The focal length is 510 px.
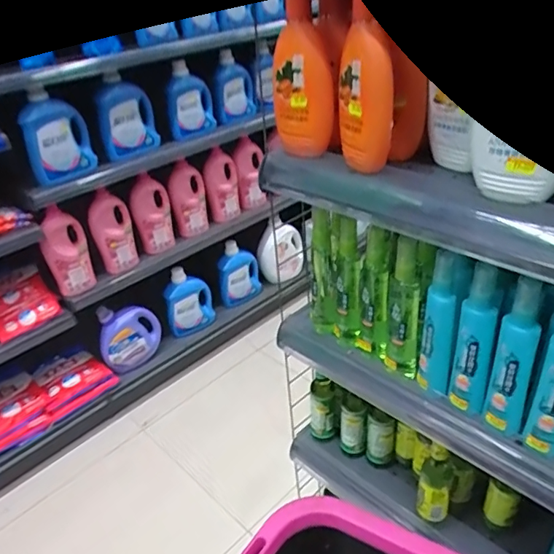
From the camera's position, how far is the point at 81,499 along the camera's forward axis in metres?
1.739

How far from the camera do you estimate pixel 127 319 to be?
187.6 centimetres

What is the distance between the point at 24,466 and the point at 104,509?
31.9cm

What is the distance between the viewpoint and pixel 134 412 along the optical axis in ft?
6.420

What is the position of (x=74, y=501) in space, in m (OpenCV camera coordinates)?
(-0.689, 0.763, 1.730)

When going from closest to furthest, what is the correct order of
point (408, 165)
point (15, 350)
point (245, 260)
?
1. point (408, 165)
2. point (15, 350)
3. point (245, 260)

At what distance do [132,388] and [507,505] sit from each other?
61.11 inches

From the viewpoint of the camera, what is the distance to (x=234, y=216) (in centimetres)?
215.5

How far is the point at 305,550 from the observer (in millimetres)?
573

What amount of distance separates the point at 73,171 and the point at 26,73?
0.390 metres

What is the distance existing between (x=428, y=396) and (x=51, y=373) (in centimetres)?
165.9

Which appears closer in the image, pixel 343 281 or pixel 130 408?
pixel 343 281

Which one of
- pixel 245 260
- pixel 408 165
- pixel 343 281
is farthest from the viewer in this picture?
pixel 245 260

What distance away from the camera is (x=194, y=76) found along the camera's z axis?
1850 mm

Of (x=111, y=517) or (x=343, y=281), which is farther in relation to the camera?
(x=111, y=517)

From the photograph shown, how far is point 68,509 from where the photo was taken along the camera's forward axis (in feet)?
5.641

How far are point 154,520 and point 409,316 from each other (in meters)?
1.694

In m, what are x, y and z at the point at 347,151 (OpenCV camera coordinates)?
(0.072, -0.128, 0.517)

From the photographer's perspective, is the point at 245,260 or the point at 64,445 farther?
the point at 245,260

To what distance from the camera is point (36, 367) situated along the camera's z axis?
185.6cm

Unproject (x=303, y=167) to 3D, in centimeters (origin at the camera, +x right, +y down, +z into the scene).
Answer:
(3.0, -12.4, 57.4)

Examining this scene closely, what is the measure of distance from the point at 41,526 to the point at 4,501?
0.487 ft

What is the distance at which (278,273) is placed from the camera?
7.556ft
